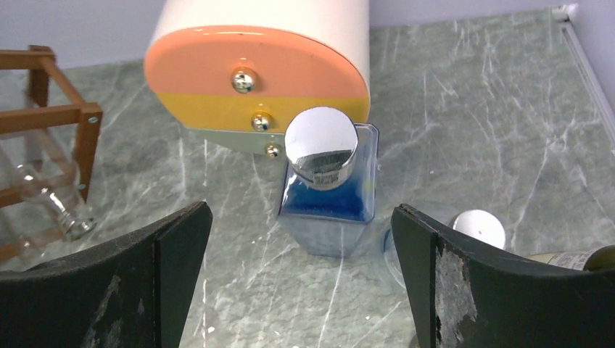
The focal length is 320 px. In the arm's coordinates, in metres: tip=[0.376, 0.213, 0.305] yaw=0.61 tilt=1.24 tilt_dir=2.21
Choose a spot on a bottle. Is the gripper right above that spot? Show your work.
Bottle: at (327, 204)
Going straight down, the gripper lands at: (306, 223)
Error right in the picture ≈ 0.012 m
Error up in the picture ≈ 0.009 m
Picture right, in the arm's axes = (cos(yaw), sin(yaw)) = (cos(0.61), sin(0.61)) = (0.820, 0.573)
Picture up, in the arm's axes = (-sin(yaw), cos(yaw)) = (-0.573, 0.820)
Move = error right × picture right + error up × picture up = 0.012 × (0.820, 0.573) + 0.009 × (-0.573, 0.820) = (0.005, 0.014) m
New position = tip + move = (0.376, 0.213) + (0.005, 0.014) = (0.381, 0.227) m
Length of the move = √(0.005² + 0.014²) = 0.015 m
Lined up (within 0.02 m)? 0.015 < 0.02, so yes
